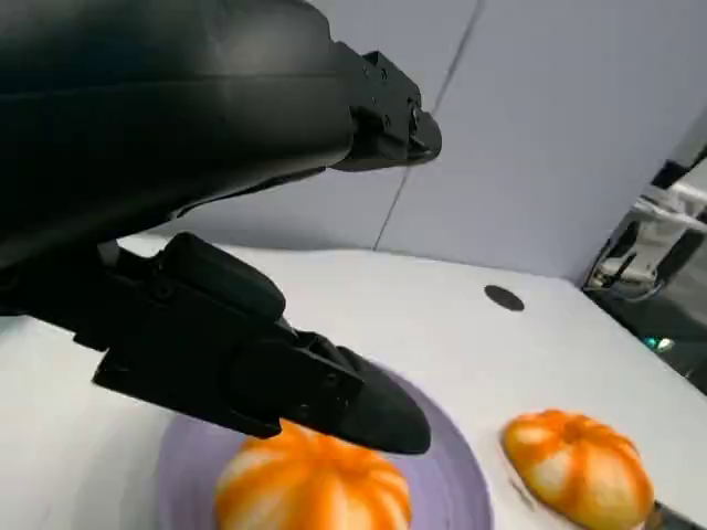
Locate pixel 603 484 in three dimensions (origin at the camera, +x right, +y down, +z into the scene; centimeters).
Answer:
(16.3, 14.5, 28.6)

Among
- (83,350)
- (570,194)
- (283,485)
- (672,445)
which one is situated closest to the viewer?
(283,485)

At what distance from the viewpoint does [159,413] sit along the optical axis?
0.27 m

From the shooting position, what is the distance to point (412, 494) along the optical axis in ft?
0.91

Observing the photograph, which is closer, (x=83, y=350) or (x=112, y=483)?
(x=112, y=483)

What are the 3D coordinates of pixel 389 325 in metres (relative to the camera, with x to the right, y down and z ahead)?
(0.030, 0.058, 0.436)

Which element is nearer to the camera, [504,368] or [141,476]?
[141,476]

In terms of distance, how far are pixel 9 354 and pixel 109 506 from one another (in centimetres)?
12.7

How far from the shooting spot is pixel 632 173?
0.58 m

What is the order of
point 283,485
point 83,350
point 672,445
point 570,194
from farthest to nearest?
point 570,194, point 672,445, point 83,350, point 283,485

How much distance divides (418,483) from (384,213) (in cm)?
31.7

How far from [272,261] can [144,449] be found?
0.810 ft

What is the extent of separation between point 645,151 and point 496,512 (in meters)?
0.51

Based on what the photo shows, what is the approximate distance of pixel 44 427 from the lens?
0.797 feet

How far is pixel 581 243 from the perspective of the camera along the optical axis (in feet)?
2.09

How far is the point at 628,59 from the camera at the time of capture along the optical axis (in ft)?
1.58

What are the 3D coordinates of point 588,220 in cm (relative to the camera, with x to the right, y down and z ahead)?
(32.4, -6.6, 61.2)

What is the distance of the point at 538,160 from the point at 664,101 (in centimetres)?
16.9

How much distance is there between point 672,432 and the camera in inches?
17.13

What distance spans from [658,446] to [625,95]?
388 mm

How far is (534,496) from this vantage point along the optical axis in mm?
311

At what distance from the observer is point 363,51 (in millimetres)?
405
